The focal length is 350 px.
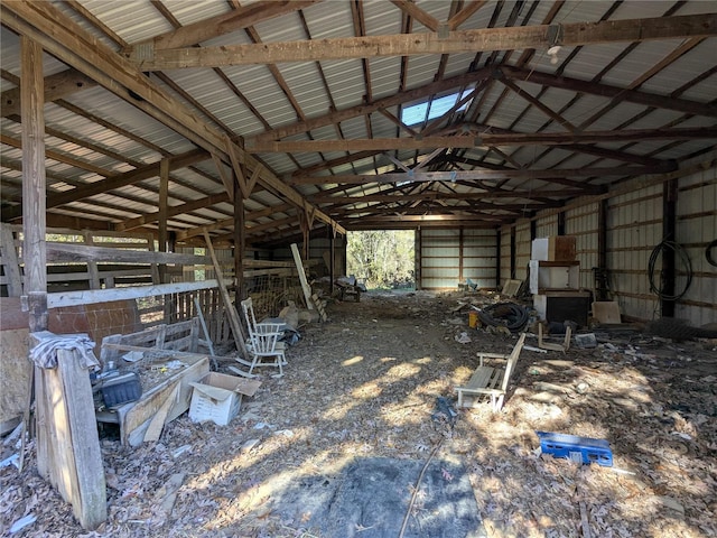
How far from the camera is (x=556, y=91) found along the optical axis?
6.07 m

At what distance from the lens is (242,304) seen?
5.06 m

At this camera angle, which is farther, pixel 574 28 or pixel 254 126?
pixel 254 126

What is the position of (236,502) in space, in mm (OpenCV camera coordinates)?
(-769, 1478, 2236)

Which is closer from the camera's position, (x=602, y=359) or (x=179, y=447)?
(x=179, y=447)

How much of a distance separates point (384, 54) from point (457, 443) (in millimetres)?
3493

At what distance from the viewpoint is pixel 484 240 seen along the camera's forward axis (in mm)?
18109

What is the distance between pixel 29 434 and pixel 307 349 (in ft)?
12.0

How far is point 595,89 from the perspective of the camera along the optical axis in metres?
5.45

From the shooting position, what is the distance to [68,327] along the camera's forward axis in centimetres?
374

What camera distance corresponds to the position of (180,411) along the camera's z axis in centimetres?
325

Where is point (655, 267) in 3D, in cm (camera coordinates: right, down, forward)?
(672, -4, 799)

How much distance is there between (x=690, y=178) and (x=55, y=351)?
1021 centimetres

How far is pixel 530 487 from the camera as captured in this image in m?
2.41

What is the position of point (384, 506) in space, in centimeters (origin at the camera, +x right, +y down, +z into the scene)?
(16, 148, 221)

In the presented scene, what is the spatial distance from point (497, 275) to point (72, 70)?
696 inches

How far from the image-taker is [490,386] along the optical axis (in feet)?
12.9

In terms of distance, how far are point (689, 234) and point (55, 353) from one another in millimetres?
10026

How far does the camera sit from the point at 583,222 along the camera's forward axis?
11.3 metres

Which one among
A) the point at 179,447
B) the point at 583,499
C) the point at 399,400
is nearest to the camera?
the point at 583,499

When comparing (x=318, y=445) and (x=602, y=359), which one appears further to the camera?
(x=602, y=359)

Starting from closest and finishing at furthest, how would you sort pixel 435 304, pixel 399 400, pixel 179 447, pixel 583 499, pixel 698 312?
pixel 583 499 < pixel 179 447 < pixel 399 400 < pixel 698 312 < pixel 435 304

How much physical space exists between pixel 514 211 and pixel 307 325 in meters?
11.0
